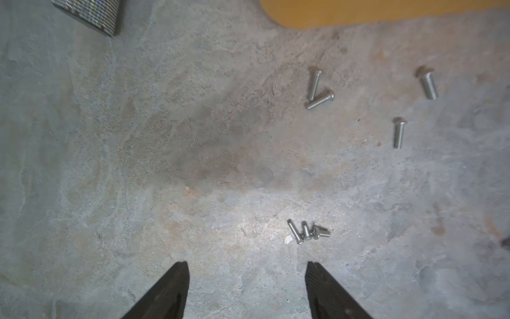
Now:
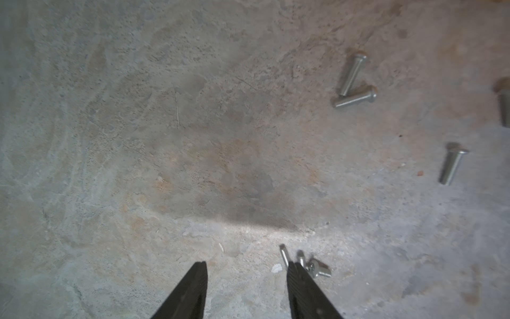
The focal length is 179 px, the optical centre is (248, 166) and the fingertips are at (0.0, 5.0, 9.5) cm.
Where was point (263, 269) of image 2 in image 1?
[278, 243]
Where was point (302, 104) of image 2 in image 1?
[283, 111]
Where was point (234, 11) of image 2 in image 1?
[224, 57]
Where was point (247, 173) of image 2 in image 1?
[253, 170]
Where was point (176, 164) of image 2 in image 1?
[198, 174]
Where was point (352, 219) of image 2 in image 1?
[337, 188]
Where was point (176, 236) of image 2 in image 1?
[206, 230]
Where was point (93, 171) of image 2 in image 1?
[134, 193]
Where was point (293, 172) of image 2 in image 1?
[287, 162]
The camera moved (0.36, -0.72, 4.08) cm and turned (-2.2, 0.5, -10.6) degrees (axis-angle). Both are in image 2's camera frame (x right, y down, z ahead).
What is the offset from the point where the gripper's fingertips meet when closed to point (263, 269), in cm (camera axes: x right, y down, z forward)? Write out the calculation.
Same point in image 1: (278, 243)
Lens distortion: small
Without the rotation = (278, 243) rotated by (2.2, -0.5, 10.6) degrees = (262, 239)
Parallax in y = 239 - 269 = -30 px
Pixels from centre = 239 - 166 = 73 px
Depth = (focal length * move down - pixels from centre * move ahead) / parallax = (179 * (-0.72) - 73 * 4.08) / (-30) = (-128.88 - 297.84) / (-30) = -426.72 / (-30) = 14.2 cm
Right of the camera: about 1.2 cm
Down from the camera: about 7.7 cm
From the fingertips = (right, down, depth) - fingertips = (1.2, 7.7, 14.2) - (0.0, 5.0, 9.5) = (1.2, 2.7, 4.7) cm
Between the fingers? no
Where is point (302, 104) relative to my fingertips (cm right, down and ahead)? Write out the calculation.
Same point in image 1: (283, 111)
Lens distortion: small
Without the rotation = (283, 111) rotated by (2.2, -0.5, 10.6) degrees = (292, 111)
Parallax in x = 292 - 302 = -10 px
Pixels from centre = 292 - 248 = 44 px
Depth = (focal length * move right - pixels from centre * move ahead) / parallax = (179 * 0.36 - 44 * 4.08) / (-10) = (64.44 - 179.52) / (-10) = -115.08 / (-10) = 11.5 cm
Right of the camera: about 3.5 cm
Down from the camera: about -3.8 cm
From the fingertips = (right, down, depth) - fingertips = (3.5, -3.8, 11.5) - (0.0, 5.0, 9.5) = (3.5, -8.8, 2.0) cm
Between the fingers? no
